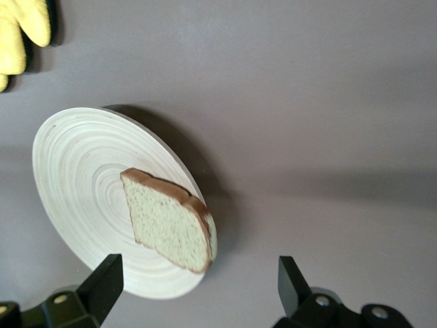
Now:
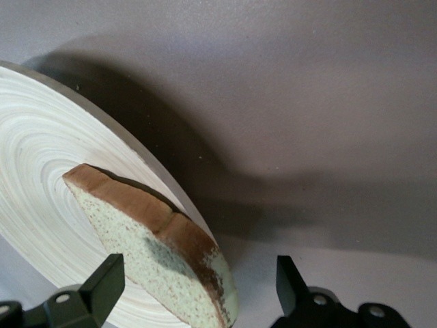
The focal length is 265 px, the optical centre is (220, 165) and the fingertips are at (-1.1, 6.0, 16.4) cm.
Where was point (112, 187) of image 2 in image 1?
[154, 181]
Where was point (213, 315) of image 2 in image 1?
[204, 251]
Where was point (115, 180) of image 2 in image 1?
[153, 178]
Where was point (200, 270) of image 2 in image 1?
[202, 222]
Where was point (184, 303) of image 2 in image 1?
[186, 249]
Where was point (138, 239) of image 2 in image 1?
[167, 209]
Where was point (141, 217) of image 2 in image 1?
[174, 195]
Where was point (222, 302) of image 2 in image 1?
[210, 242]
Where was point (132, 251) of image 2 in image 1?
[158, 220]
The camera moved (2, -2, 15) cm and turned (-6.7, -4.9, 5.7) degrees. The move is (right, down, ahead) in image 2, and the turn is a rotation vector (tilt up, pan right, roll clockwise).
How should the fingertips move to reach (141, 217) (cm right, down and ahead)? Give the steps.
Same point in image 1: (174, 195)
Lens distortion: small
With the camera's turn undone = (174, 195) rotated by (6.7, 4.9, -5.7) degrees = (199, 167)
Shift in x = 199 − 141 = 58 px
Pixels from centre = 199 − 220 = -21 px
Depth = (focal length × move right − pixels from centre × move ahead) / shift = (265 × 2 − (-21) × 15) / 58 = (530 − (-315)) / 58 = 845 / 58 = 14.6 cm
Right of the camera = (x − centre x) × depth / focal length = (141 − 220) × 14.6 / 265 = -4.4 cm
Down from the camera = (y − centre y) × depth / focal length = (217 − 165) × 14.6 / 265 = 2.9 cm
Offset = (right, down, depth) − fingertips = (-4.4, 2.9, 14.6) − (-1.1, 6.0, 16.4) = (-3.3, -3.1, -1.8) cm
Would the fingertips close on that exact spot? no
